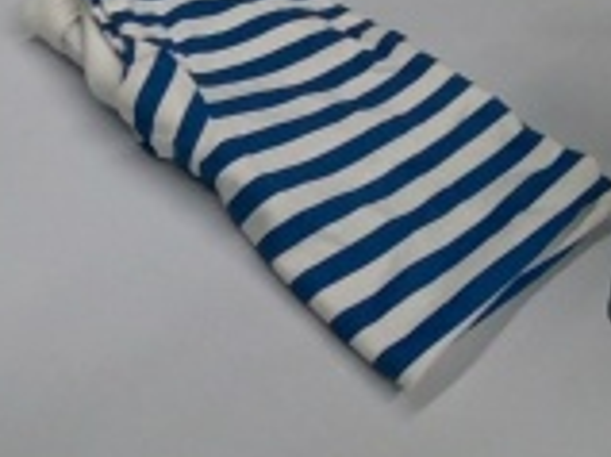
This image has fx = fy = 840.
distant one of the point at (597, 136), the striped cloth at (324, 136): The point at (597, 136)
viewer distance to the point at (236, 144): 30 centimetres
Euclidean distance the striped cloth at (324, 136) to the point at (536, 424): 13 centimetres
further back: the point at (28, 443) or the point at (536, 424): The point at (536, 424)
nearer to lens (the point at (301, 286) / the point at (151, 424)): The point at (151, 424)
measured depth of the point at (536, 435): 29 centimetres
